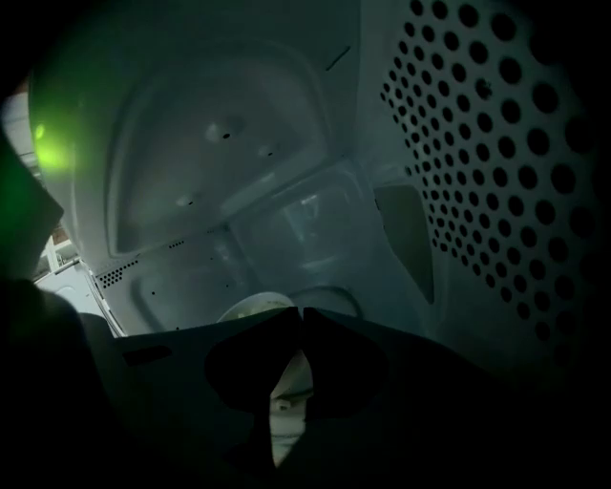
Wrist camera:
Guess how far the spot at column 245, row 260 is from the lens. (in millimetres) 344 mm
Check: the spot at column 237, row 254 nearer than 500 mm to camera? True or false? True
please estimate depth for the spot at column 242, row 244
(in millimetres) 337 mm
